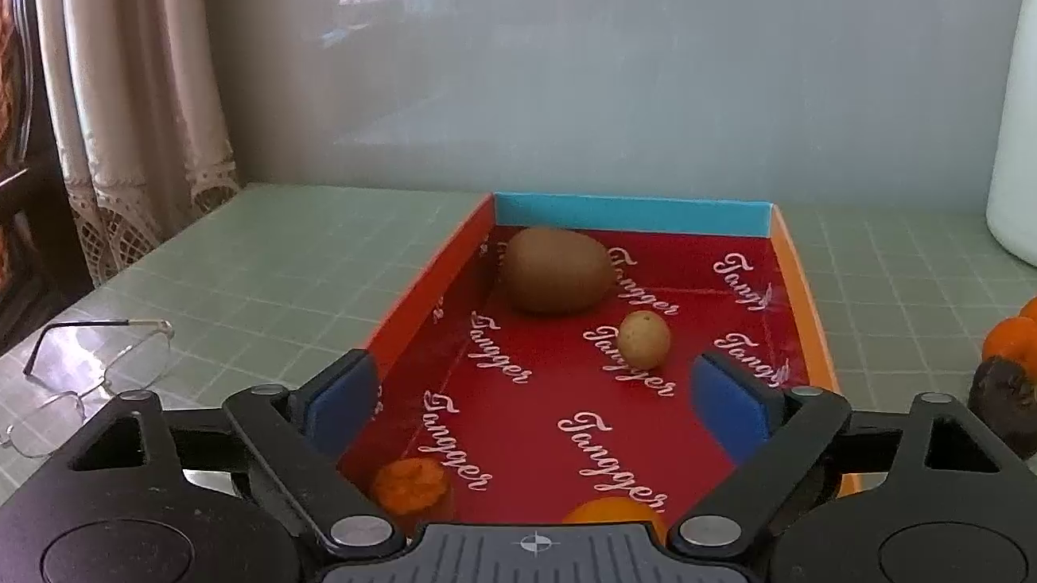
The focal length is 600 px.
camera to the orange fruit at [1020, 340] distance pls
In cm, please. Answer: ~21.1cm.
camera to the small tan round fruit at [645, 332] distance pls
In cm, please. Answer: ~26.8cm.
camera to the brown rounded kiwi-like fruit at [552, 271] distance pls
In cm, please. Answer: ~30.6cm.
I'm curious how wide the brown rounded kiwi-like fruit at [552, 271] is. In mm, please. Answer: ~60mm.
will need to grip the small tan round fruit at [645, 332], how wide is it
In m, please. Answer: ~0.025m.
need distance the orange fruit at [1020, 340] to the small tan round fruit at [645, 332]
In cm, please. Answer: ~19.1cm.
